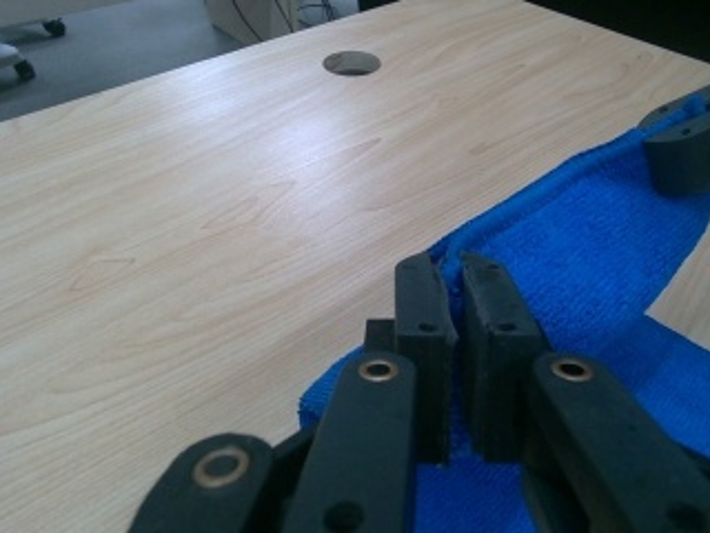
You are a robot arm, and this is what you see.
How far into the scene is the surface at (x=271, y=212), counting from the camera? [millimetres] 280 mm
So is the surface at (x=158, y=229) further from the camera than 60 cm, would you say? no
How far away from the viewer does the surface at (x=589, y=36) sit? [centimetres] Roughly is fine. 45 cm
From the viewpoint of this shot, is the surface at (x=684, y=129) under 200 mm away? yes
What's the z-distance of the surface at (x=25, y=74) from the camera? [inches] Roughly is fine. 63 in
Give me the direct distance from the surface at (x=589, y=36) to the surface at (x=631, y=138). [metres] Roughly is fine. 0.38 m
